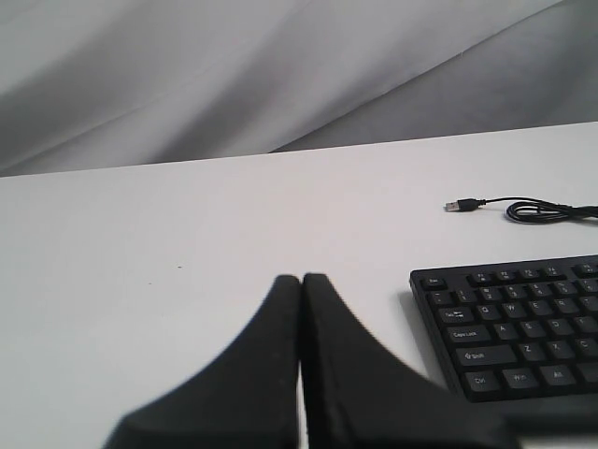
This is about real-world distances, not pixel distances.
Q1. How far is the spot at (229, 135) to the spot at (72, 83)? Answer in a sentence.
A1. It comes to 25 centimeters.

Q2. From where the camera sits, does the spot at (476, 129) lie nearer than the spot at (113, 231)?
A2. No

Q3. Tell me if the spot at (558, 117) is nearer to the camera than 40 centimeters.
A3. No

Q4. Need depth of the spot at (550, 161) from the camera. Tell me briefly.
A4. Somewhere near 62 centimeters.

